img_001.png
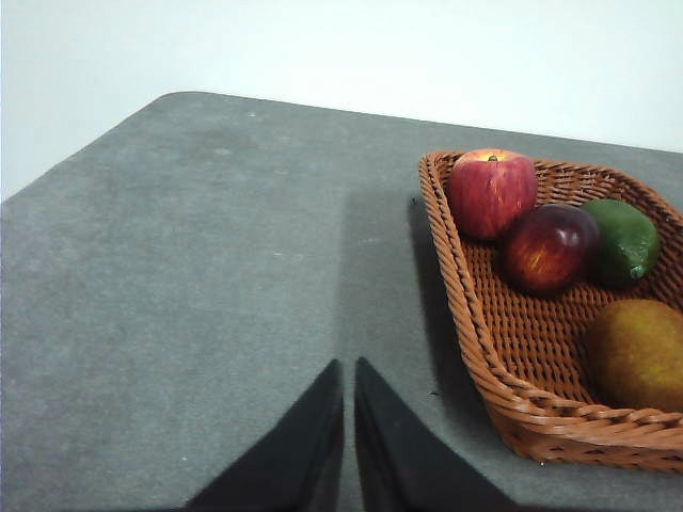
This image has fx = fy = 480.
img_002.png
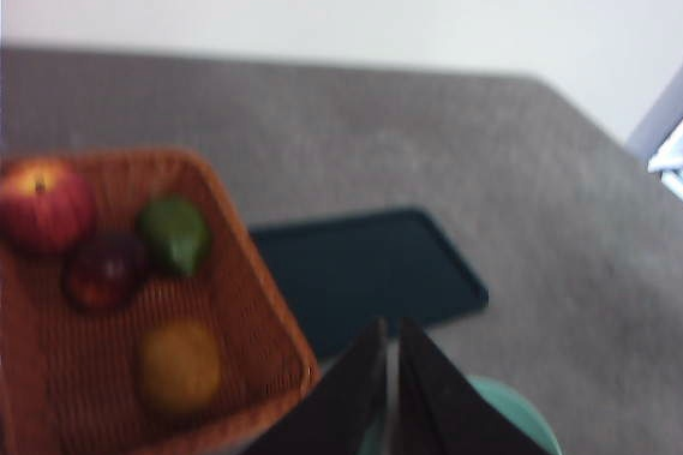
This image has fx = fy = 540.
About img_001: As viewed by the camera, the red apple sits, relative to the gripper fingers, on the right.
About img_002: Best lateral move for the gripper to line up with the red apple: left.
